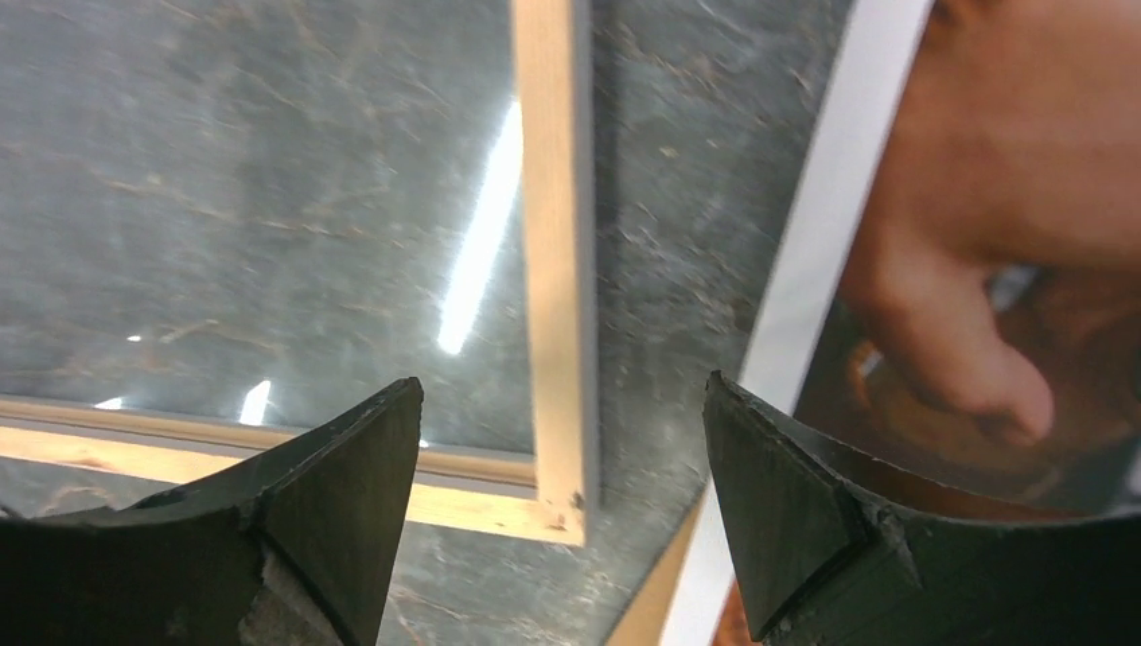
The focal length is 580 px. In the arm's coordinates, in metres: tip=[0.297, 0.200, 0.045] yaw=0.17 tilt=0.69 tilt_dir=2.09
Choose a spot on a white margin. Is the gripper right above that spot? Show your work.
White margin: at (861, 94)
Spot straight below the gripper: (578, 369)
Error right in the image ~ 0.068 m
Error up in the image ~ 0.072 m
Image right, in the arm's axes = (cos(yaw), sin(yaw)) = (cos(0.17), sin(0.17)) = (0.986, 0.169)
Image up, in the arm's axes = (-sin(yaw), cos(yaw)) = (-0.169, 0.986)
Move = error right * image right + error up * image up = 0.068 * (0.986, 0.169) + 0.072 * (-0.169, 0.986) = (0.055, 0.082) m
New position = tip + move = (0.297, 0.200) + (0.055, 0.082) = (0.352, 0.282) m
Distance to move = sqrt(0.055**2 + 0.082**2) = 0.099 m
Lined up (within 0.02 m)? 0.099 >= 0.02, so no
